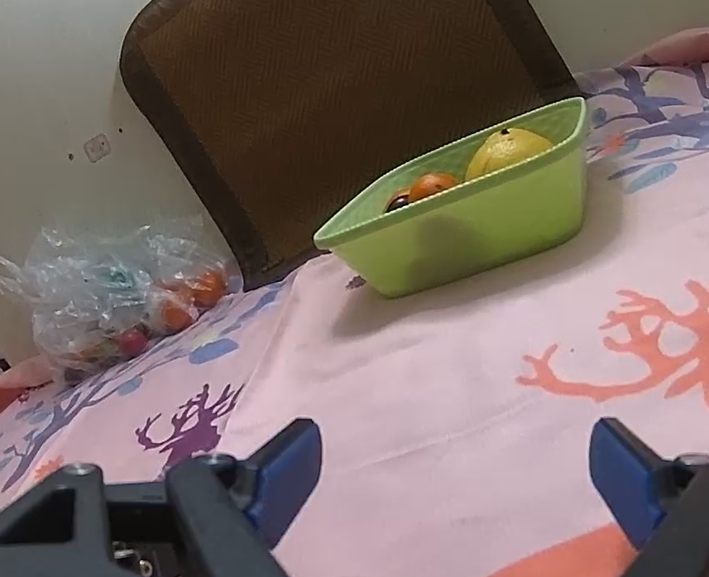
Farther one, point (7, 189) or point (517, 424)?

point (7, 189)

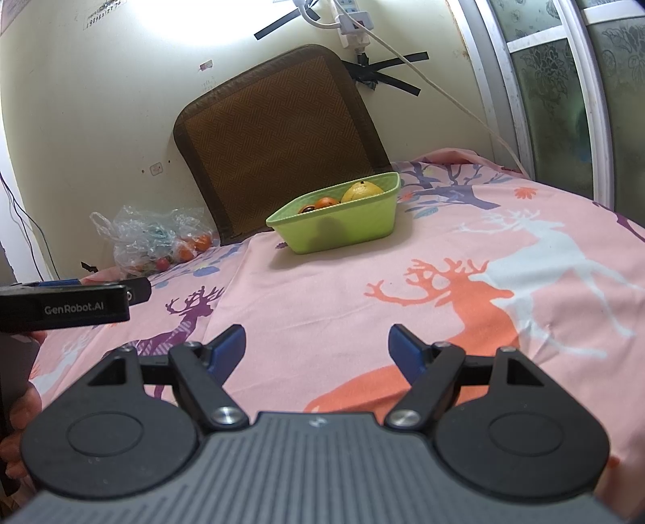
Farther one, point (367, 344) or point (217, 186)?

point (217, 186)

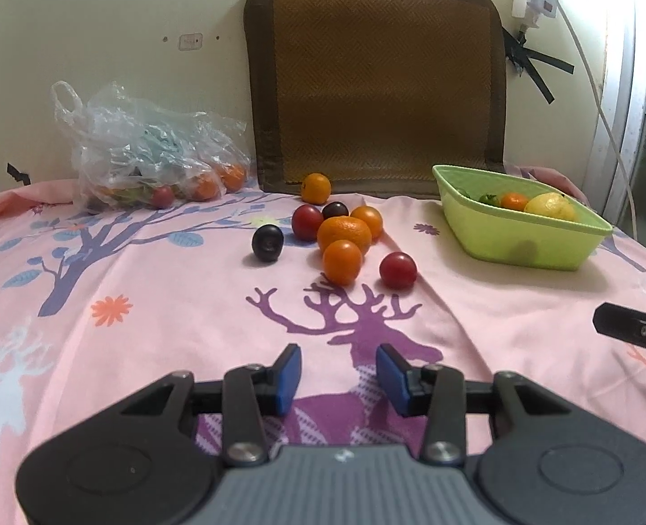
Farther one, point (368, 64) or point (302, 256)?

point (368, 64)

